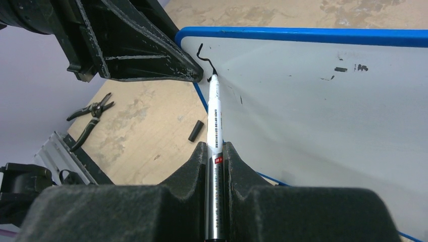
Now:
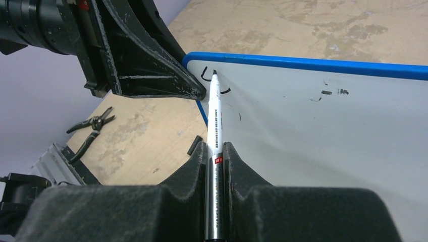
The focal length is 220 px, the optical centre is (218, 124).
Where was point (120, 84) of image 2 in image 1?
[107, 66]
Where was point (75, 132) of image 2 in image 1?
[75, 120]
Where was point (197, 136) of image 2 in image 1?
[198, 121]
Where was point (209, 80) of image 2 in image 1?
[206, 59]
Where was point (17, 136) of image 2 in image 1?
[17, 125]
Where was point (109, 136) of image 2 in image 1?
[109, 123]
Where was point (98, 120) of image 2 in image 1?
[97, 107]
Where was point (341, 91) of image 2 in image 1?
[359, 66]
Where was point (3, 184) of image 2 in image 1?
[1, 174]
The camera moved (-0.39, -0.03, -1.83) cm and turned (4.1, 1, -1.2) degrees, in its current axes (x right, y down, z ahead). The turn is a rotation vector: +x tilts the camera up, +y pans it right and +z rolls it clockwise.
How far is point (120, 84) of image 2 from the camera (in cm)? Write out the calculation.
In image 1: (107, 66)
Lens distortion: small
Corrected for the turn = (107, 66) rotated by (-4.1, -1, 1.2) degrees = (105, 80)
Disparity in x = 105 - 120 = -15 px
Pixels from centre = 105 - 218 = -113 px
Depth = (focal length * move right - pixels from centre * move ahead) / disparity = (220 * (-0.39) - (-113) * (-1.83)) / (-15) = (-85.8 - 206.79) / (-15) = -292.59 / (-15) = 19.5 cm
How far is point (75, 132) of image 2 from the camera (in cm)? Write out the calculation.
In image 1: (75, 120)
Lens distortion: small
Corrected for the turn = (75, 120) rotated by (-4.1, -1, 1.2) degrees = (69, 133)
Disparity in x = 69 - 75 = -6 px, too small to triangulate
Depth by eye ≈ 61.9 cm
